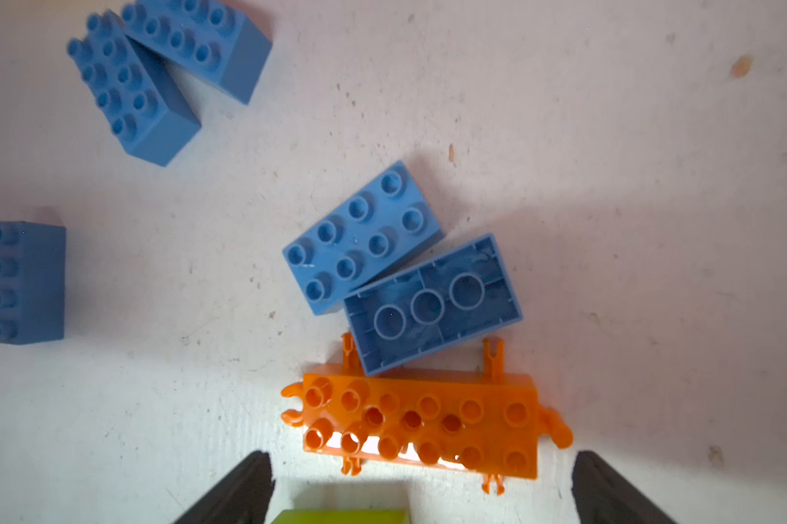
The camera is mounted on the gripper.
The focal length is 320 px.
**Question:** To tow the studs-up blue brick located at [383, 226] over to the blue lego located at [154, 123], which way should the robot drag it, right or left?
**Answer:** left

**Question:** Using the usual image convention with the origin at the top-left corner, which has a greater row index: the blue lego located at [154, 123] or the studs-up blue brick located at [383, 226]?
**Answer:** the studs-up blue brick

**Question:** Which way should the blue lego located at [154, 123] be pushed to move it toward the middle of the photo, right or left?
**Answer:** right

